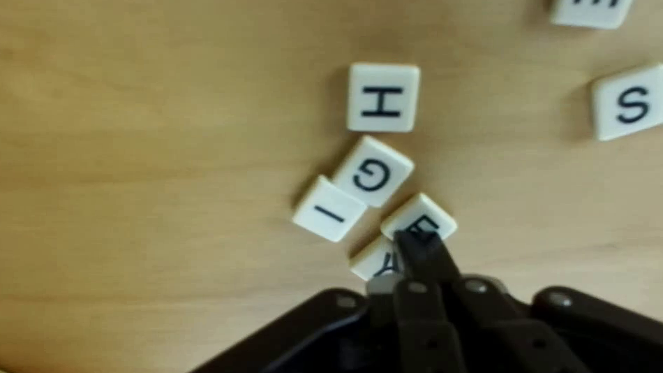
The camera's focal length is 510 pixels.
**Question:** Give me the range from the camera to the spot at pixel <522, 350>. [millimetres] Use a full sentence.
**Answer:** In camera coordinates, the spot at pixel <522, 350> has a depth of 95 mm.

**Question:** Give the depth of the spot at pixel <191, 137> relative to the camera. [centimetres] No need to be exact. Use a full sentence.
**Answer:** The spot at pixel <191, 137> is at a depth of 15 cm.

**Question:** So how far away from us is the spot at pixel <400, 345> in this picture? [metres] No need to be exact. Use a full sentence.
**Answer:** The camera is separated from the spot at pixel <400, 345> by 0.10 m.

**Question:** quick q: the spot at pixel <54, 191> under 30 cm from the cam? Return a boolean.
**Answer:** true

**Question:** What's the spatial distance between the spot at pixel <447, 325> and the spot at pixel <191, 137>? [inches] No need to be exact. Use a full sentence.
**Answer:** Measured point to point, the spot at pixel <447, 325> and the spot at pixel <191, 137> are 4 in apart.

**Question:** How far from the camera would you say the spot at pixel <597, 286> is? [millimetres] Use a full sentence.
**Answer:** The distance from the camera to the spot at pixel <597, 286> is 192 mm.

